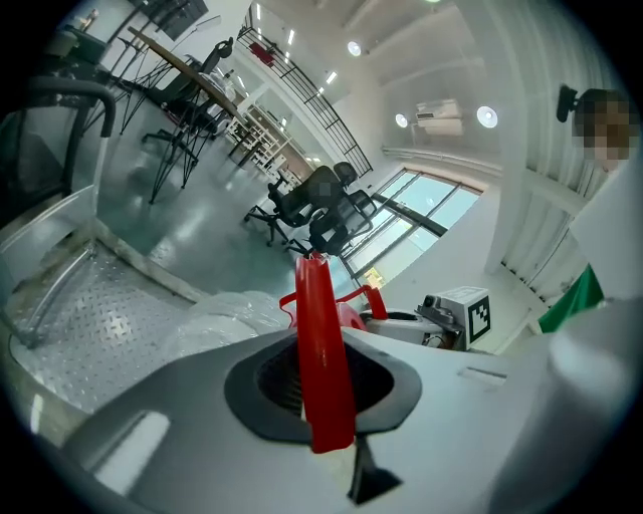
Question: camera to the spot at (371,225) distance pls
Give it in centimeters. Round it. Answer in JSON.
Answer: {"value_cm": 153}

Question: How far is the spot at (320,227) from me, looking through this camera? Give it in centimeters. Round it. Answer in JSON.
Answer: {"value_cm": 172}

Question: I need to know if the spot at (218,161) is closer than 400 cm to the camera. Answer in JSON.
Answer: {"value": true}

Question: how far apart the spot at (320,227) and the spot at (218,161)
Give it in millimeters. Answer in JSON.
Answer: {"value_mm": 2131}

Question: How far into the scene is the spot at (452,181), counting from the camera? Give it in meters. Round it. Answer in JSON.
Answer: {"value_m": 3.60}

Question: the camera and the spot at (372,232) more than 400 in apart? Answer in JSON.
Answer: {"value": false}

